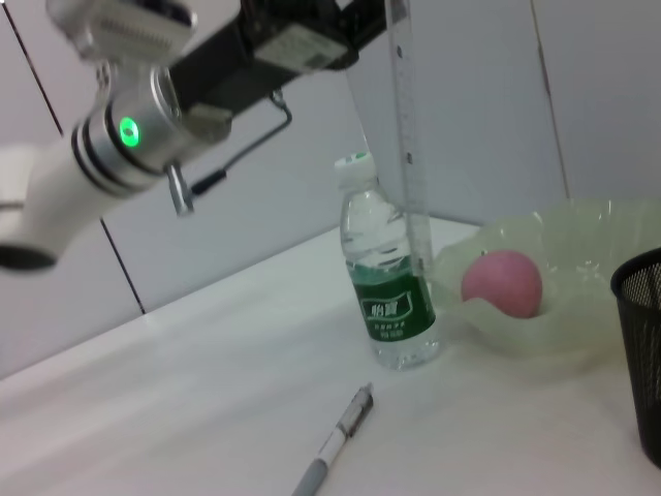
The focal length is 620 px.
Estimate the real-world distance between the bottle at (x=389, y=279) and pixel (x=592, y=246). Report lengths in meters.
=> approx. 0.213 m
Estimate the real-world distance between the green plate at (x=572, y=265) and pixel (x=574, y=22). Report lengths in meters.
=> approx. 0.216 m
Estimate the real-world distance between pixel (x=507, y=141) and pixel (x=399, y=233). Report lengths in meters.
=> approx. 0.256 m
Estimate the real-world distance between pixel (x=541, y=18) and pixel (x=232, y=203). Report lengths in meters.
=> approx. 0.495 m
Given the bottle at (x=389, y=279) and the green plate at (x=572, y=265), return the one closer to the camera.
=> the bottle
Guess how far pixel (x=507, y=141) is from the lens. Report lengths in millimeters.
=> approx. 685 mm
